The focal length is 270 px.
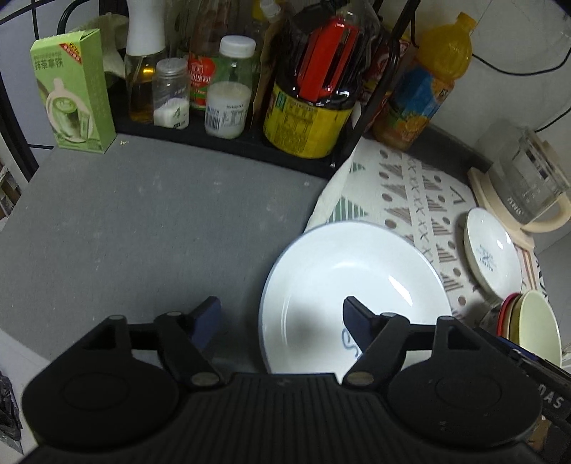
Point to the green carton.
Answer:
(73, 91)

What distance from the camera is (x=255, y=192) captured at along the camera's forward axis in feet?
1.032

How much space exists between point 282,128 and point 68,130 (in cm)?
28.9

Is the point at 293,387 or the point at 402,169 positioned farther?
the point at 402,169

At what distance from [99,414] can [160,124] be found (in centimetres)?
34.6

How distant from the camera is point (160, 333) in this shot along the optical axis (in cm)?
8.2

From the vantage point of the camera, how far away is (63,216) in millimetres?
234

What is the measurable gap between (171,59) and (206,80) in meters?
0.057

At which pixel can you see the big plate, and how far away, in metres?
(345, 267), 0.274 metres

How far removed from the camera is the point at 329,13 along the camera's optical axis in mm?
167

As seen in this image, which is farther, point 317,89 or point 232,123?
point 232,123

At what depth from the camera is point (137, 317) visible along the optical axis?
214mm

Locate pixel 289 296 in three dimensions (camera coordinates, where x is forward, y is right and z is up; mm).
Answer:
(239, 6, -53)

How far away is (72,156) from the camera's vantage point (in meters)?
0.272

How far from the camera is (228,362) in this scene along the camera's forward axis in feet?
0.712

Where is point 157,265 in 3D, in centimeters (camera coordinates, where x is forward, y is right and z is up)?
(24.3, -12.4, -2.7)

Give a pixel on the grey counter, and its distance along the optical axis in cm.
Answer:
(143,221), 26.0 cm

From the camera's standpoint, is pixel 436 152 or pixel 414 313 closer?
pixel 414 313

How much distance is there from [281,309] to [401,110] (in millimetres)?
364

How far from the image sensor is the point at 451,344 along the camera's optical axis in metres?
0.080
